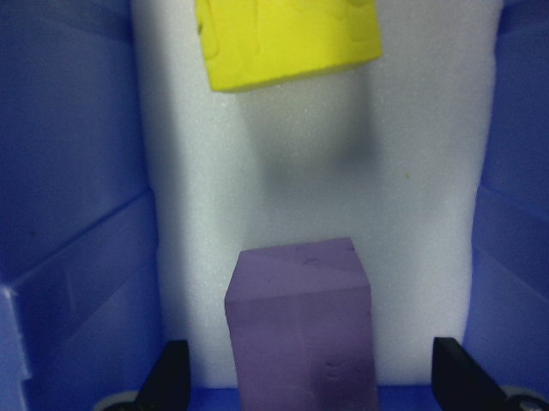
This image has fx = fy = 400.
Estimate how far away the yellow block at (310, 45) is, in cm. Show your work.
True size ≈ 5.9 cm
Endpoints: (201, 45), (381, 45)
Size in pixels = 381 - 201 = 180 px
Distance from the camera = focal length * true size / size in pixels = 400 * 5.9 / 180 = 13.1 cm
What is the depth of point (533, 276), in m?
0.16
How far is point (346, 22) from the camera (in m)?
0.13
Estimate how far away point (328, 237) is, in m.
0.21
